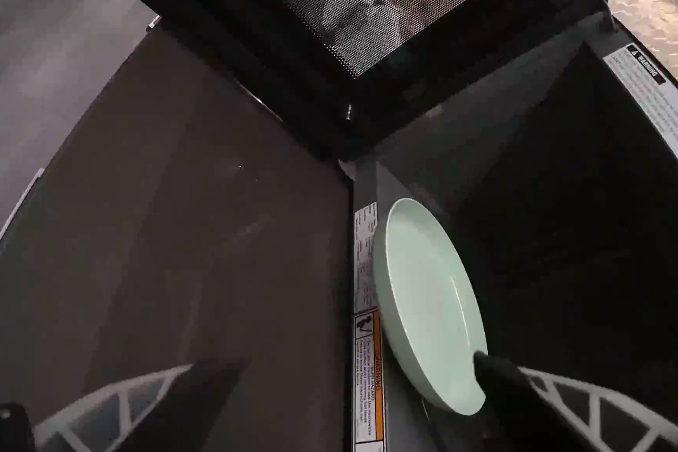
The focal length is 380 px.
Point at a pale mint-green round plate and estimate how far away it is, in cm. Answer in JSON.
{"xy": [430, 316], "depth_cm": 33.7}
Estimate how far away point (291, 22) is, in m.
0.300
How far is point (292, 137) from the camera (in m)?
0.374
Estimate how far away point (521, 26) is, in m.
0.293
